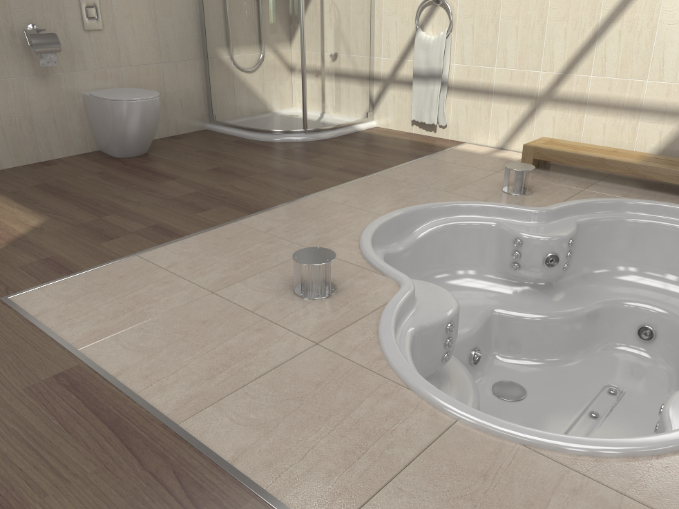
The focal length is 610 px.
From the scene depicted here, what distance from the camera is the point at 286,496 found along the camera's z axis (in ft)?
4.18

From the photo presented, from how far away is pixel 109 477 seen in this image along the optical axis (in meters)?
1.33

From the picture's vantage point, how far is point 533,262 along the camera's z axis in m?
2.78

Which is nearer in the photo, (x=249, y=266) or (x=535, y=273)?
(x=249, y=266)

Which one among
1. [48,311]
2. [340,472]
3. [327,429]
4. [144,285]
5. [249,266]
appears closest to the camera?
[340,472]

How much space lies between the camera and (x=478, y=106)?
4.00 meters

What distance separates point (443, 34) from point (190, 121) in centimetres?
188

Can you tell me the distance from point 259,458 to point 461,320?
1538 mm

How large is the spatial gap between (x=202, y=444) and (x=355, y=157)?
262cm

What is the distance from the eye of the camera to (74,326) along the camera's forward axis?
1.92 m

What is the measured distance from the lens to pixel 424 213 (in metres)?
2.90

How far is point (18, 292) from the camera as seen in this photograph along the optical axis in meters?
2.13

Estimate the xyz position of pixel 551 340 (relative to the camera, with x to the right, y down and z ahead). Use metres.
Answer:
(0.97, 0.39, 2.81)

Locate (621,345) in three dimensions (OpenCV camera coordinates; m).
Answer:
(1.36, 0.44, 2.94)

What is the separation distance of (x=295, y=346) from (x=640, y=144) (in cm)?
257

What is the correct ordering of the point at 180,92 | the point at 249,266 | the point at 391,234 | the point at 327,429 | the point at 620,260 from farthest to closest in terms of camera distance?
the point at 180,92, the point at 620,260, the point at 391,234, the point at 249,266, the point at 327,429

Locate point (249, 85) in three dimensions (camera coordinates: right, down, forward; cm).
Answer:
(-61, -114, 416)

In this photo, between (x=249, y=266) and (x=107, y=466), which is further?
(x=249, y=266)

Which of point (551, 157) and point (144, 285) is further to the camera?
point (551, 157)

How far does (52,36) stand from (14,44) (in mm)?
213

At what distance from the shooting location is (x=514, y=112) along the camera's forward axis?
385 centimetres

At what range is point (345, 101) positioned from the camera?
14.2ft

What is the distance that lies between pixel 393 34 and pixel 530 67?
1.06 m
